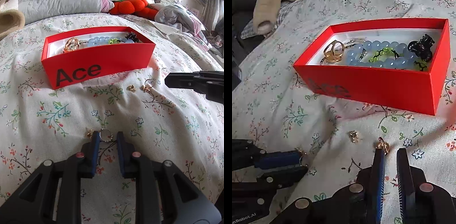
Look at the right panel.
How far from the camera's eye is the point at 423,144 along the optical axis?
14.4cm

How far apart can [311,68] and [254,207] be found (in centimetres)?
15.9

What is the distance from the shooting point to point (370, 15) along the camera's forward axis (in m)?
0.38

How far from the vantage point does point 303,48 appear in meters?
0.37

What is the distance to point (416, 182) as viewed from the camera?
8.2cm

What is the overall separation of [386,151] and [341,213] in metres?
0.10

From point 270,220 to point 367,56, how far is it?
218 millimetres

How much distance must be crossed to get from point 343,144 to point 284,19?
27.40 inches

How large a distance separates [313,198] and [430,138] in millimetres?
120

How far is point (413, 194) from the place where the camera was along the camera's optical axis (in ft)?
0.24

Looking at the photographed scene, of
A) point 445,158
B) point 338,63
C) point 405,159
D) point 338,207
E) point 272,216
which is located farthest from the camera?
point 338,63

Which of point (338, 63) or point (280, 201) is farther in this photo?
point (338, 63)

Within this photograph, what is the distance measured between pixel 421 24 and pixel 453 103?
99mm

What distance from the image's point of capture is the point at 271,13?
30.23 inches

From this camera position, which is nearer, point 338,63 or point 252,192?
point 252,192

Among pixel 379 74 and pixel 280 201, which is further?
pixel 280 201

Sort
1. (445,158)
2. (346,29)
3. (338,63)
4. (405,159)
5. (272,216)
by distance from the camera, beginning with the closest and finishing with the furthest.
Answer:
(405,159) → (445,158) → (272,216) → (338,63) → (346,29)

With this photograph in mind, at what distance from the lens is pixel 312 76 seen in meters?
0.22

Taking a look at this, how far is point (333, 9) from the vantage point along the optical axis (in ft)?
1.62

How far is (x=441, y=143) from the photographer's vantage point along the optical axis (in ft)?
0.44

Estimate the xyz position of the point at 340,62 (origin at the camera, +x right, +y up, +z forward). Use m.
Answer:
(-0.006, 0.062, 0.218)

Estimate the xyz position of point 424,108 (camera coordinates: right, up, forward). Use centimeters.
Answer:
(7.5, 0.3, 15.3)

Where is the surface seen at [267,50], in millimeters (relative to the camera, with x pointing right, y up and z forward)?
(-232, 170, 462)
